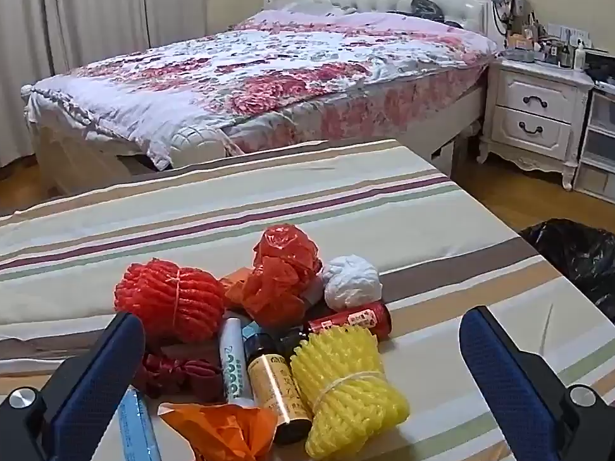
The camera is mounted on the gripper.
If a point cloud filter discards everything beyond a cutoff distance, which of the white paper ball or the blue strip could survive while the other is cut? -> the blue strip
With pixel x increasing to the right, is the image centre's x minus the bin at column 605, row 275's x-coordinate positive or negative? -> negative
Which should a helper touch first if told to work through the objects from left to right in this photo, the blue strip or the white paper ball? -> the blue strip
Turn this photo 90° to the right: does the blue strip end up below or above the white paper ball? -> above
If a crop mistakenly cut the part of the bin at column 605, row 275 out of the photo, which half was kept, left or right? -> left
